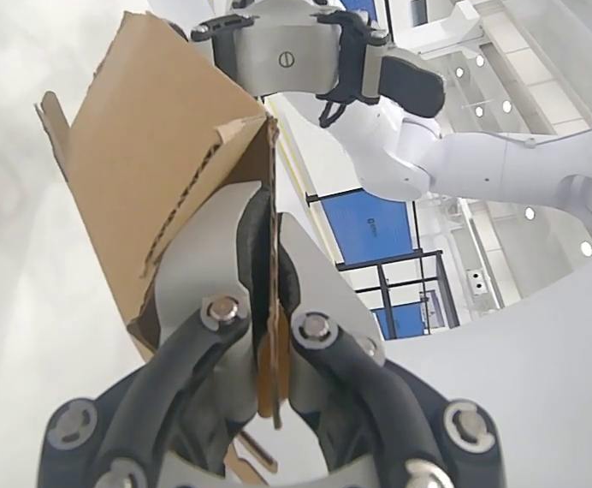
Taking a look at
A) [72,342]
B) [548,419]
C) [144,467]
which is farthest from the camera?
[548,419]

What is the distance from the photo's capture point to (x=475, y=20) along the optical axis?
16.700 feet

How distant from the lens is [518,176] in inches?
19.98

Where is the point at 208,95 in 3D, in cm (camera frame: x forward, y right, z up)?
(12.4, -2.7, 4.6)

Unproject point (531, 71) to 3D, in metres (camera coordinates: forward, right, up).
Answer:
(5.043, 2.947, 2.147)

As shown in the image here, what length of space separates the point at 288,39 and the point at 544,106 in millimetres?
5789

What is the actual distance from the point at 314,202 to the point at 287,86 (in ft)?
14.656

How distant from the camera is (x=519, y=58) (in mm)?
5121

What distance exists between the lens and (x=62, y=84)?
335 millimetres

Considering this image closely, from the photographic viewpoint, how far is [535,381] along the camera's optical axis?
0.368m

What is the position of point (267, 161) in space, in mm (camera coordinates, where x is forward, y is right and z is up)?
(120, -9, 24)

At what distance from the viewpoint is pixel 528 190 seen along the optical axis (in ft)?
1.693

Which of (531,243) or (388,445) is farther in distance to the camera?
(531,243)

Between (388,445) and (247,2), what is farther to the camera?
(247,2)

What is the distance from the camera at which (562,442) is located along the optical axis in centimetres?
33.7

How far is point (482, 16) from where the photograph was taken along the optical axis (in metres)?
5.329

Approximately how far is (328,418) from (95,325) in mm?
301

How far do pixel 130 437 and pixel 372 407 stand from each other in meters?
0.040

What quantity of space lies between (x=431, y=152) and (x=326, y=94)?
334 mm

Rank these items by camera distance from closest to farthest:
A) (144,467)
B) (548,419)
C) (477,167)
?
(144,467) < (548,419) < (477,167)

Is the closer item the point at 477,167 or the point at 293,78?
the point at 293,78

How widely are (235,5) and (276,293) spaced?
0.802 ft

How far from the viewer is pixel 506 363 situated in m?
0.394
